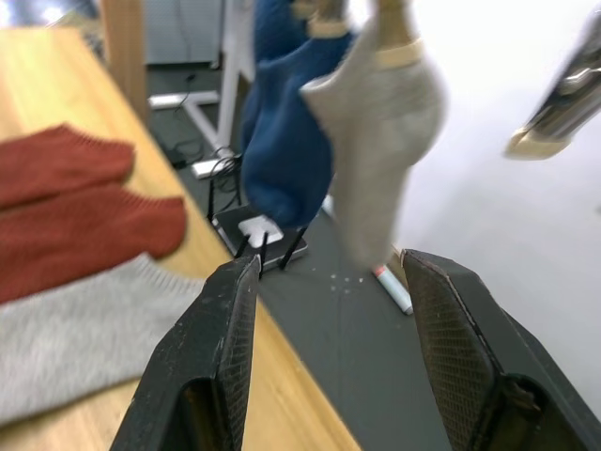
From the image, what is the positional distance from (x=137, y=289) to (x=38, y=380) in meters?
0.080

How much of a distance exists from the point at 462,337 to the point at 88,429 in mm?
228

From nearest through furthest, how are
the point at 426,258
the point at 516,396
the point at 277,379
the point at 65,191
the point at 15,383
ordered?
the point at 516,396
the point at 426,258
the point at 15,383
the point at 277,379
the point at 65,191

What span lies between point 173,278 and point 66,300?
7.2 centimetres

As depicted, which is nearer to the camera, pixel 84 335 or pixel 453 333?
pixel 453 333

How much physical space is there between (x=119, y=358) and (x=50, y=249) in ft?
0.343

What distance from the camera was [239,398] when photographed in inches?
2.81

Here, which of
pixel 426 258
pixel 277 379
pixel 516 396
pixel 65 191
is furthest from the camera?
pixel 65 191

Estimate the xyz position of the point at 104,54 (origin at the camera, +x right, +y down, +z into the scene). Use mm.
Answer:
(-259, -226, 481)

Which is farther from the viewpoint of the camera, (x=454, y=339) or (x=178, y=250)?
(x=178, y=250)

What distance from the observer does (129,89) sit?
1.676ft

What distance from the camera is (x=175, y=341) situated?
0.065 m

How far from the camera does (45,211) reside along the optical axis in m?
0.293

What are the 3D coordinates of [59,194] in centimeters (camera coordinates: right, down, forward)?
(-21.0, -2.6, 31.7)

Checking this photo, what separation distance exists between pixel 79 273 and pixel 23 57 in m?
0.352

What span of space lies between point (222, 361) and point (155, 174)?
0.327 metres

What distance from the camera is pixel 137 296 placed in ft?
0.877

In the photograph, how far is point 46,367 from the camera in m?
0.215

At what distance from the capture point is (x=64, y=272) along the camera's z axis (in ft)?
0.868

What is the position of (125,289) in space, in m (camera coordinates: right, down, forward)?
(-0.128, 0.048, 0.269)

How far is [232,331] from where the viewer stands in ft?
0.225

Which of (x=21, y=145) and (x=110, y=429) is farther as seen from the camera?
(x=21, y=145)

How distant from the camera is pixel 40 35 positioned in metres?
0.498
